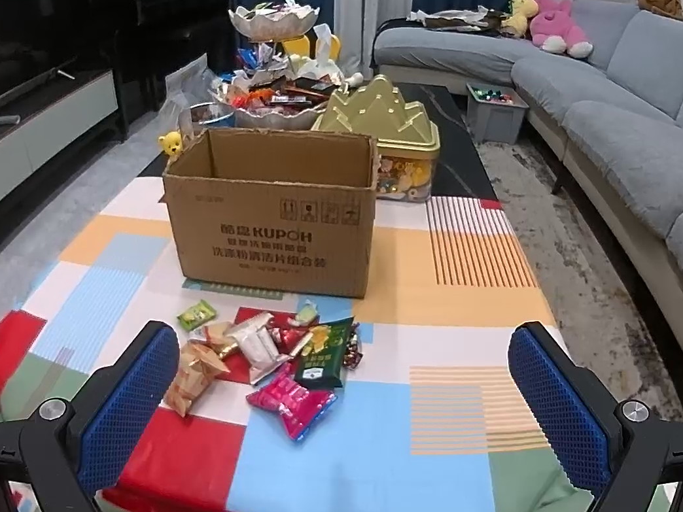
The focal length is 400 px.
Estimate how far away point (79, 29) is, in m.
1.561
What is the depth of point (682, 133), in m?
1.060
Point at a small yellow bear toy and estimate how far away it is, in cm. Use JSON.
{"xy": [525, 8], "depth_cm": 225.1}
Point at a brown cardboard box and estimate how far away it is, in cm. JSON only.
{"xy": [263, 206], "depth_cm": 40.7}
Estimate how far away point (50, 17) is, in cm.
139.1
